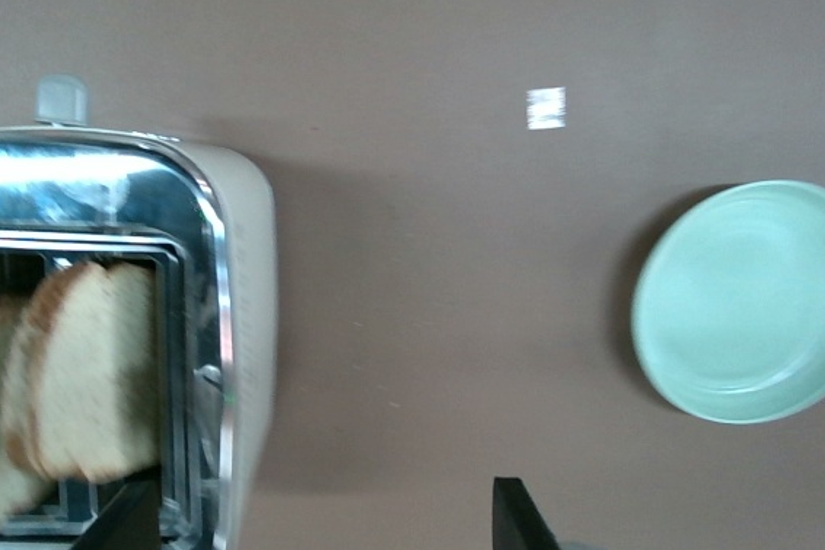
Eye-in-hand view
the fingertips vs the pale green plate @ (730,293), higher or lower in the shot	Lower.
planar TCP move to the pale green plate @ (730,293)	30.9 centimetres right; 2.4 centimetres up.
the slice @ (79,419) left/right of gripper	Left.
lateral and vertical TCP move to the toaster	15.0 centimetres left; 8.7 centimetres up.
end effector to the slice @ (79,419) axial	8.4 centimetres.
